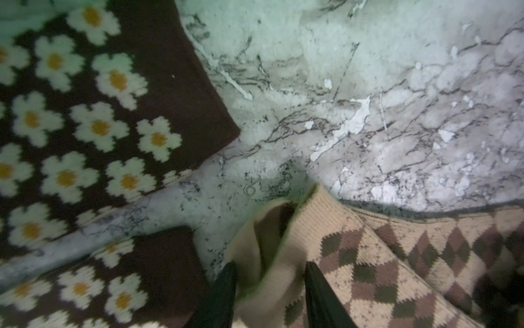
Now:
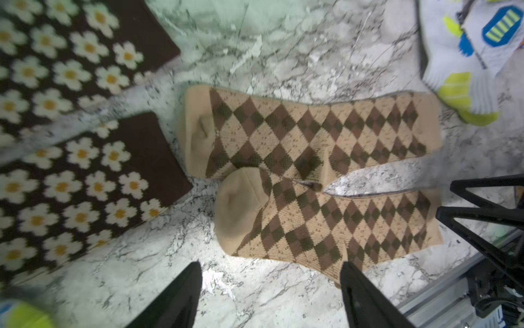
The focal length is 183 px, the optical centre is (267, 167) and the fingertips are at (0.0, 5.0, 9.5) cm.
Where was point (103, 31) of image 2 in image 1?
[121, 100]
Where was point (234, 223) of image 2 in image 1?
out of view
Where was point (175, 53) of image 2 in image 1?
[231, 136]
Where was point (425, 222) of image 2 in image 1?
out of view
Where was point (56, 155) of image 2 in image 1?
[44, 292]
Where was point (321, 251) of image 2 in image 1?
out of view
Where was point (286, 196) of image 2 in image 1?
out of view
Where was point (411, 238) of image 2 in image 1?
out of view
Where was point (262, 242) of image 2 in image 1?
out of view
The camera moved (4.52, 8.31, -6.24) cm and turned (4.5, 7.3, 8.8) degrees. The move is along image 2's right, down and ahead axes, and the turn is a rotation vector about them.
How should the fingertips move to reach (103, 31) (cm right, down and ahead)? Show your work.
In image 1: (121, 100)
Lens distortion: small
Without the rotation = (121, 100) rotated by (-4.5, -7.3, -8.8) degrees = (74, 136)
Parallax in y = 136 - 31 = 105 px
Pixels from centre = 136 - 167 = -31 px
Depth = (focal length * move down - pixels from centre * move ahead) / parallax = (183 * 8.31 - (-31) * (-6.24)) / 105 = (1520.73 - 193.44) / 105 = 1327.29 / 105 = 12.6 cm
Right of the camera ~ -11.3 cm
Down from the camera ~ -8.7 cm
From the fingertips = (right, down, depth) - fingertips = (-11.3, -8.7, 12.6) - (0.0, 5.0, 9.5) = (-11.3, -13.7, 3.1) cm
If I closed now, would that point be between the fingertips? no
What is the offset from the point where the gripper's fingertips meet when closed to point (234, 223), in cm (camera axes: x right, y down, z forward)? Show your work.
In image 1: out of view, so can't triangulate
Estimated depth ~ 15.0 cm
Right of the camera ~ -2.7 cm
Down from the camera ~ 4.3 cm
From the fingertips = (right, down, depth) - fingertips = (-2.7, 4.3, 15.0) - (0.0, 5.0, 9.5) = (-2.7, -0.7, 5.5) cm
If I closed now, would that point be between the fingertips? no
